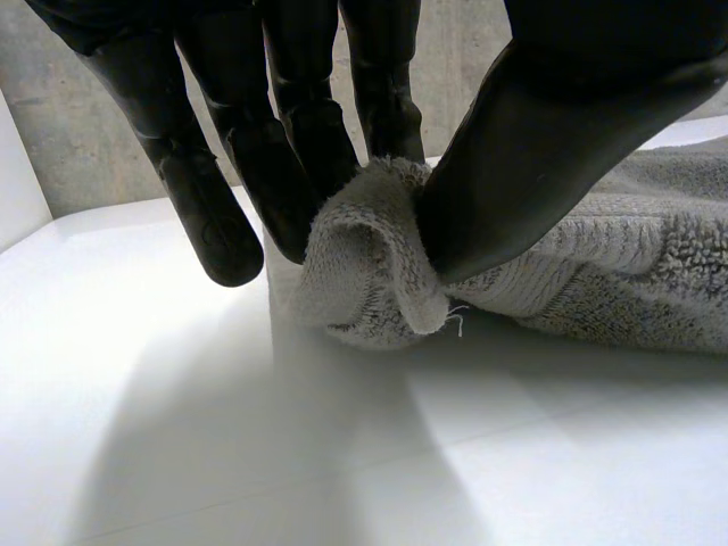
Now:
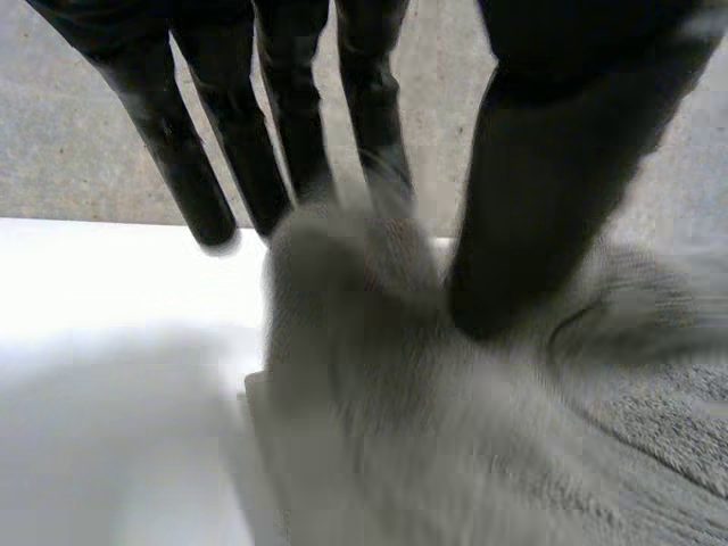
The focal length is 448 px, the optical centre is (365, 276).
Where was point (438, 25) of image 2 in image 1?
out of view
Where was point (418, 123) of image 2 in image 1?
[474, 42]
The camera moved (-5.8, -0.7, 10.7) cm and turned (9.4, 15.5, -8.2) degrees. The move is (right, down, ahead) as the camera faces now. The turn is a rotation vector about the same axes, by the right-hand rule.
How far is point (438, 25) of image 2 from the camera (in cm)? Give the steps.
In image 1: out of view, so can't triangulate
Estimated depth ≈ 55.9 cm
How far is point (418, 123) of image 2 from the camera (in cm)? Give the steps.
In image 1: (474, 42)
Lens distortion: small
Without the rotation = (474, 42) rotated by (-9.4, -15.5, 8.2) degrees = (372, 143)
Disparity in x = 372 − 418 = -46 px
Pixels from centre = 372 − 365 = 7 px
Depth = (focal length × move right − pixels from centre × move ahead) / disparity = (448 × (-5.8) − 7 × 10.7) / (-46) = (-2598.4 − 74.9) / (-46) = -2673.3 / (-46) = 58.1 cm
